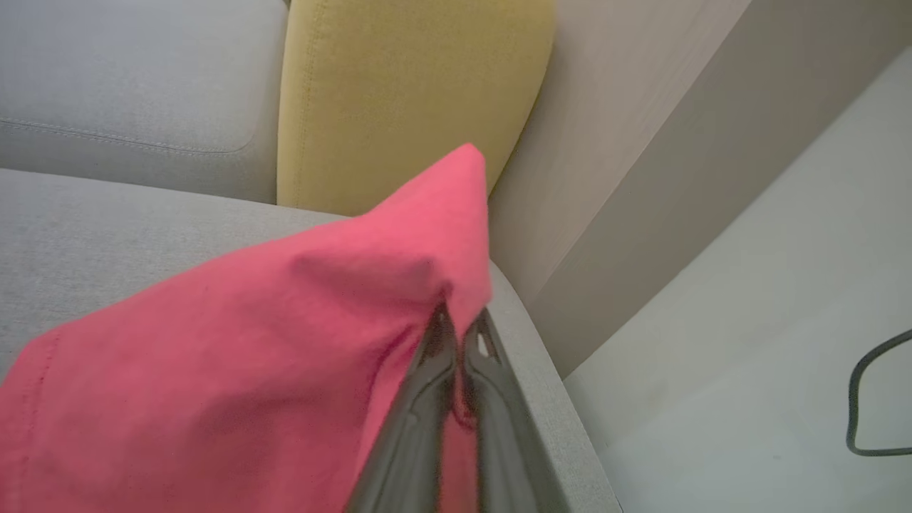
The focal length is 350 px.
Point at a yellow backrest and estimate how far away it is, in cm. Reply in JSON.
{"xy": [413, 73], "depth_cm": 38.9}
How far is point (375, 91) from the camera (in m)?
0.392
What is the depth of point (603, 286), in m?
0.443
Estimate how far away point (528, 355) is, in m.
0.373
